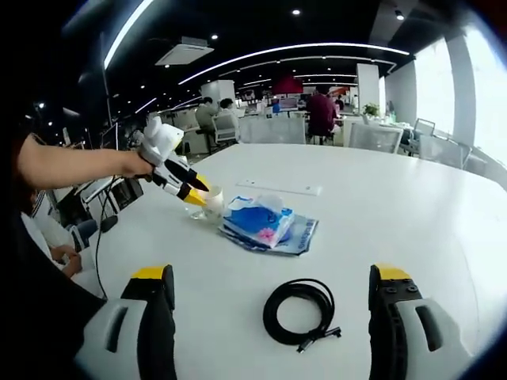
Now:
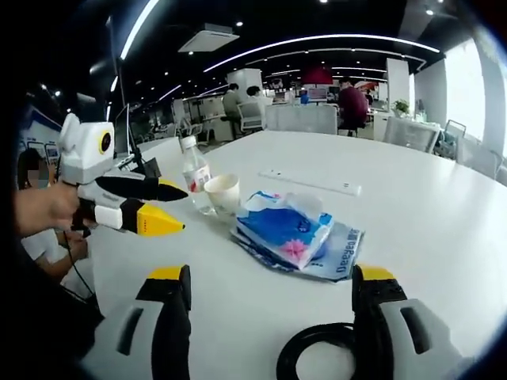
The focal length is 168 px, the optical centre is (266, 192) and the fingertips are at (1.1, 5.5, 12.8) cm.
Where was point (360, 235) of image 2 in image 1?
[315, 222]
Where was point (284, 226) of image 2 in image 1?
[258, 219]
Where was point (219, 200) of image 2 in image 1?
[208, 205]
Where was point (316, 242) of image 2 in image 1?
[280, 228]
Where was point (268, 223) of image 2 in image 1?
[247, 218]
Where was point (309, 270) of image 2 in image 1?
[278, 248]
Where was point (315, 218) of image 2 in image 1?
[279, 211]
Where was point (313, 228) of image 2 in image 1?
[277, 218]
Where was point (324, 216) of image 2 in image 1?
[286, 210]
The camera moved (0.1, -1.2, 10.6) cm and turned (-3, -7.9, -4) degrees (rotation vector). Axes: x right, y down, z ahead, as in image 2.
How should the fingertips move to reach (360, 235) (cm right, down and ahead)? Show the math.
Match in image 1: (315, 222)
Lens distortion: too large to triangulate
Depth ≈ 23.3 cm
Right of the camera ≈ 15.1 cm
Down from the camera ≈ 6.9 cm
Offset = (right, down, depth) − fingertips = (15.1, 6.9, 23.3) − (1.1, 5.5, 12.8) = (14.0, 1.4, 10.5) cm
Would the fingertips close on that exact spot? no
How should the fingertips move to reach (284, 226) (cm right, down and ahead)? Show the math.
Match in image 1: (258, 219)
Lens distortion: small
With the camera's turn undone = (258, 219) rotated by (3, 7.9, 4) degrees = (280, 210)
Shift in y = 210 − 226 = -16 px
Pixels from centre = 210 − 192 = 18 px
Depth = (focal length × move down − pixels from centre × move ahead) ÷ shift = (168 × (-1.2) − 18 × 10.6) ÷ (-16) = (-201.6 − 190.8) ÷ (-16) = -392.4 ÷ (-16) = 24.5 cm
Right of the camera ≈ 2.8 cm
Down from the camera ≈ 5.1 cm
Offset = (right, down, depth) − fingertips = (2.8, 5.1, 24.5) − (1.1, 5.5, 12.8) = (1.7, -0.4, 11.7) cm
Would the fingertips close on that exact spot? no
